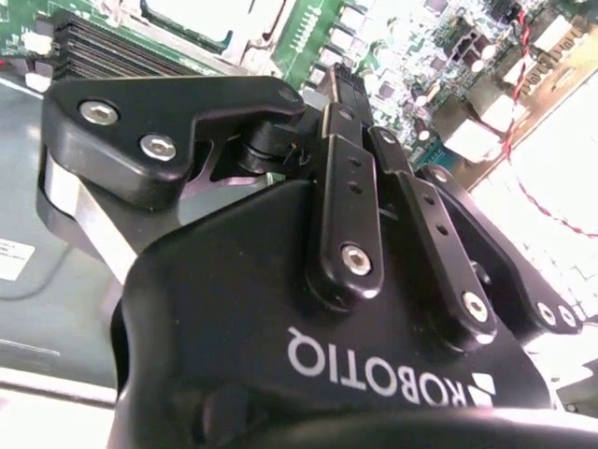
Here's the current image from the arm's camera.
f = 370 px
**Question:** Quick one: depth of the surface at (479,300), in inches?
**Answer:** 2.8 inches

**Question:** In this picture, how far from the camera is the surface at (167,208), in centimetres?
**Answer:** 7.5 centimetres

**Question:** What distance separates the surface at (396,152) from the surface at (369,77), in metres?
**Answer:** 0.097 metres

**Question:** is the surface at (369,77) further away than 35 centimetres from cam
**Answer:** no

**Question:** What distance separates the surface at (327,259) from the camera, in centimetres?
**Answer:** 6.2 centimetres

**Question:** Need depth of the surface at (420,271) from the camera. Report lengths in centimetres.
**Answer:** 7.5 centimetres

